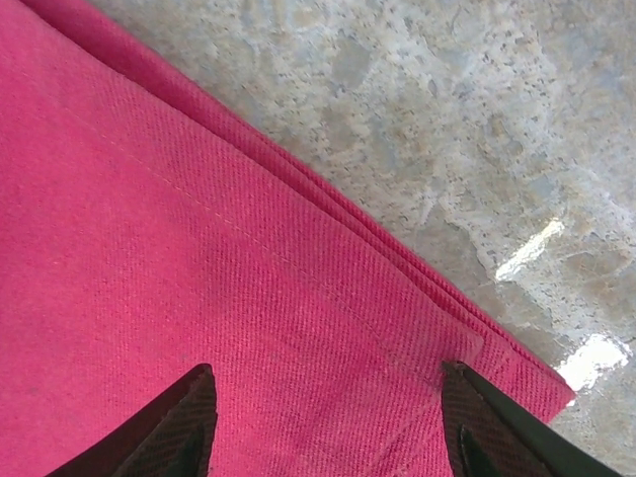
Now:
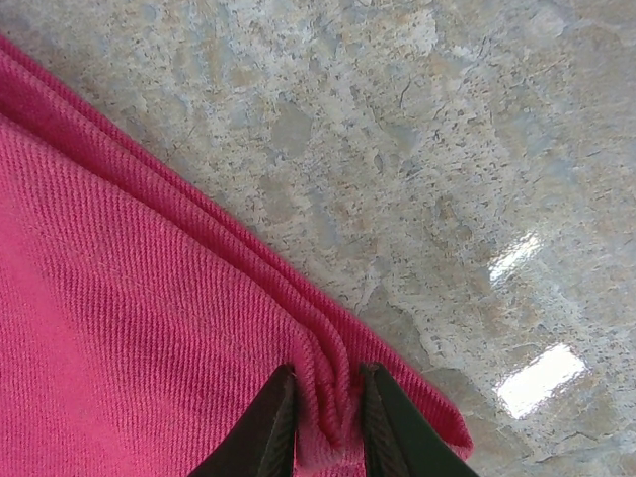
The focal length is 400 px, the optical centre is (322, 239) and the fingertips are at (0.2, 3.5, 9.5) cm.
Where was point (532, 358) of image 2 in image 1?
[586, 266]
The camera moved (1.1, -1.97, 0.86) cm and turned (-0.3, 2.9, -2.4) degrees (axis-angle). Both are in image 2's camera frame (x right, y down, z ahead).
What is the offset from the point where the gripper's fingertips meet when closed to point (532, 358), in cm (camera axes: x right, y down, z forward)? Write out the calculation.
Same point in image 1: (586, 266)
Lens distortion: small
Corrected for the turn = (586, 266) rotated by (0.3, -2.9, 2.4) degrees = (557, 273)
Disparity in y = 273 - 358 = -85 px
Pixels from centre = 273 - 239 = 34 px
Depth = (focal length * move down - pixels from centre * move ahead) / disparity = (400 * (-1.97) - 34 * 0.86) / (-85) = (-788 - 29.24) / (-85) = -817.24 / (-85) = 9.6 cm
Right of the camera = (x - centre x) * depth / focal length = (532 - 322) * 9.6 / 400 = 5.0 cm
Down from the camera = (y - centre y) * depth / focal length = (358 - 239) * 9.6 / 400 = 2.9 cm
Offset = (right, down, depth) - fingertips = (5.0, 2.9, 9.6) - (0.2, 3.5, 9.5) = (4.8, -0.6, 0.1) cm
Between the fingers? maybe
